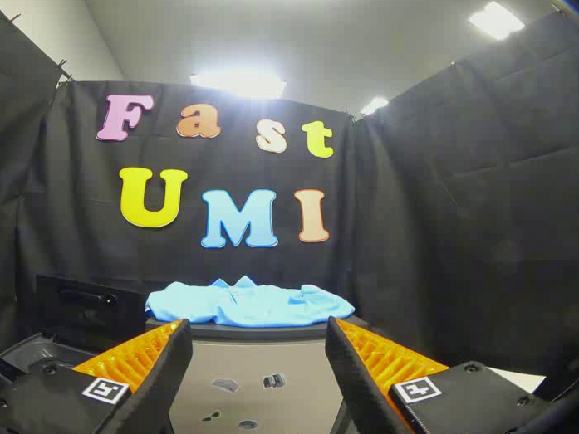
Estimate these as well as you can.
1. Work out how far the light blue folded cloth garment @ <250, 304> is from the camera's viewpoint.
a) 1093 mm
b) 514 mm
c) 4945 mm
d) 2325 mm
b
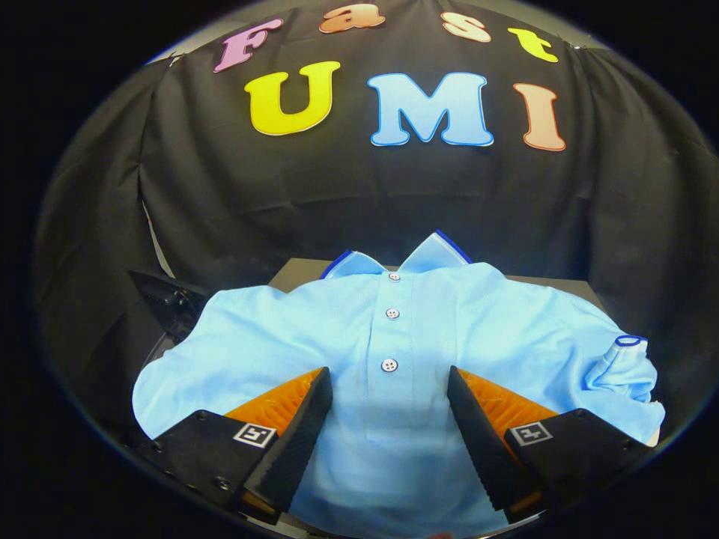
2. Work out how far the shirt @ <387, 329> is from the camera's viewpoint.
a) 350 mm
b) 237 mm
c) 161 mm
c
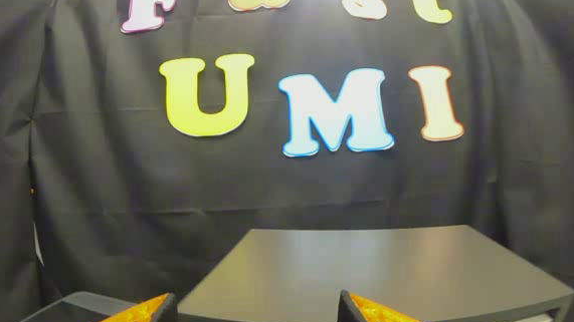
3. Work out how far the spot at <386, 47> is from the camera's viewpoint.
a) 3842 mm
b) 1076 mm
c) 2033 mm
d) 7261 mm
b
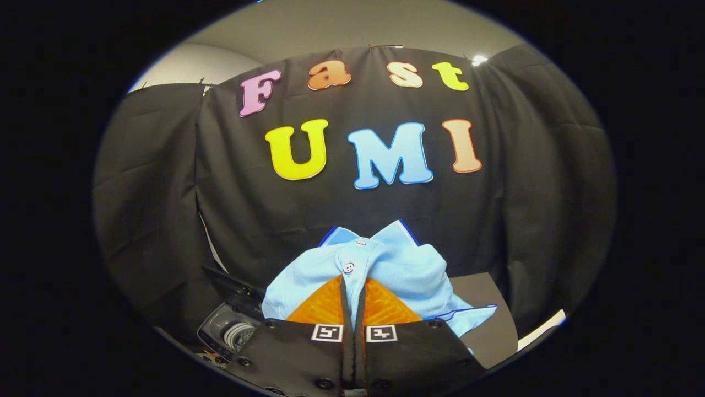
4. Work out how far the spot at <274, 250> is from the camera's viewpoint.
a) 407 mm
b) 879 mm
b
